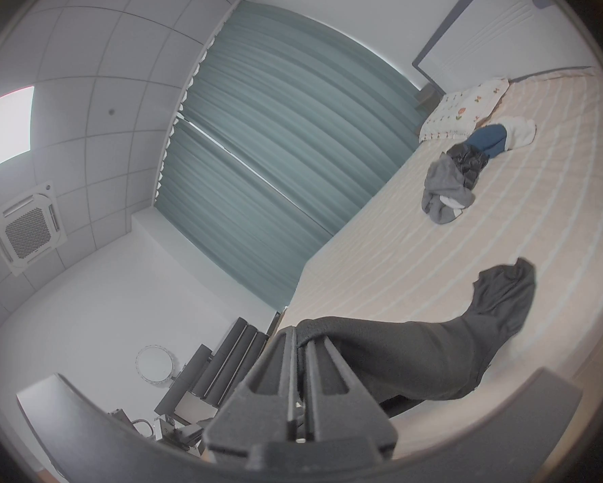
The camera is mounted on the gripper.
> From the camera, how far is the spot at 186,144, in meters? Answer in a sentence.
The spot at 186,144 has a depth from the camera of 1.840 meters.
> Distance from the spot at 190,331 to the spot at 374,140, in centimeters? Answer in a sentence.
The 3D distance between the spot at 374,140 and the spot at 190,331 comes to 318.1 centimeters.
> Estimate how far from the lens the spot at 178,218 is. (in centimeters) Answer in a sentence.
The spot at 178,218 is at a depth of 244.8 centimeters.
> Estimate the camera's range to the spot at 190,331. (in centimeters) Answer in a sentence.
The distance from the camera to the spot at 190,331 is 203.0 centimeters.
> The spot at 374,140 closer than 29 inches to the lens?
No.
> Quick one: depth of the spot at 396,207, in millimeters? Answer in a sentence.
Seen from the camera, the spot at 396,207 lies at a depth of 881 millimeters.
